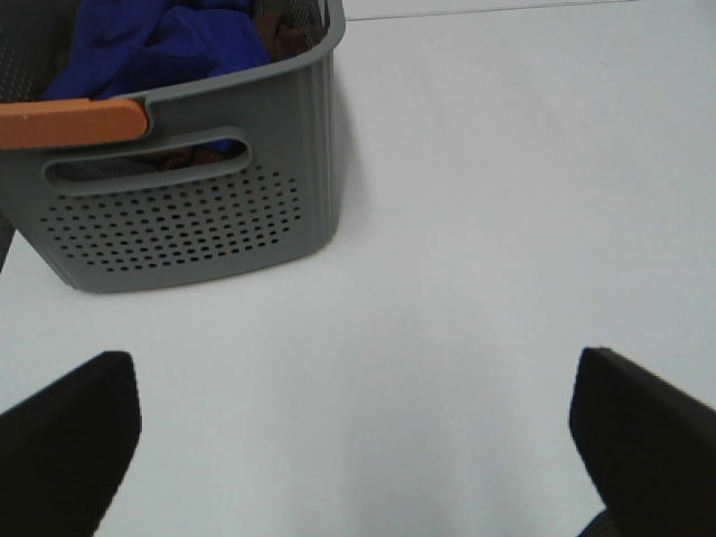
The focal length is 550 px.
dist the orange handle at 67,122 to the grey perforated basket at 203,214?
110 mm
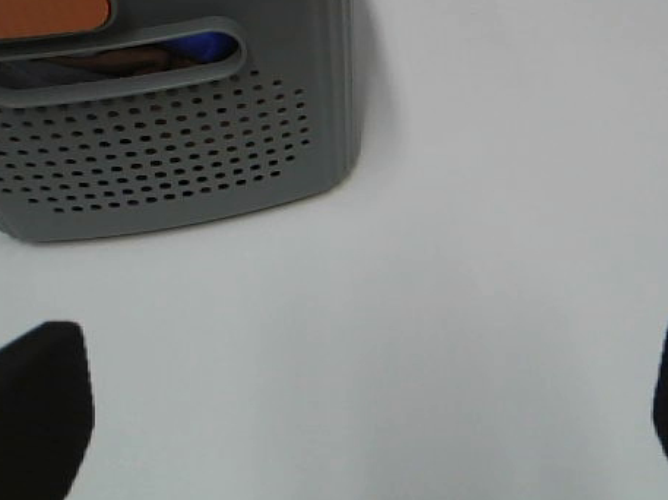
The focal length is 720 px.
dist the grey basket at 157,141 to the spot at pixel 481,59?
264 mm
